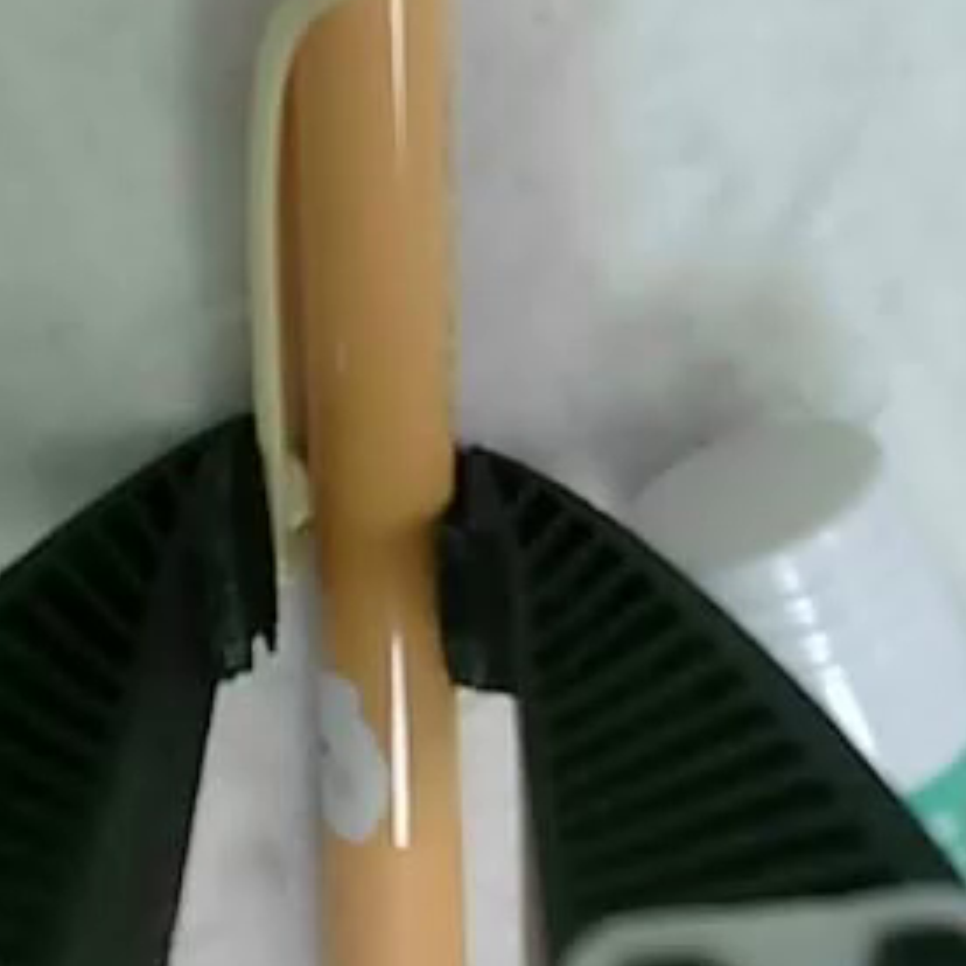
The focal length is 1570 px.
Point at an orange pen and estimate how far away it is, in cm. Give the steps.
Location: (372, 225)
Edge pixels: (262, 428), (454, 426)
Size in the image = √((454 - 262)² + (428 - 426)²) = 192 px
Actual size ≈ 1.5 cm
Depth = focal length × actual size / size in the image = 1570 × 1.5 / 192 = 12.3 cm
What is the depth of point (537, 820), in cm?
8.9
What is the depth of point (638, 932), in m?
0.08
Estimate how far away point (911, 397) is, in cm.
13.3
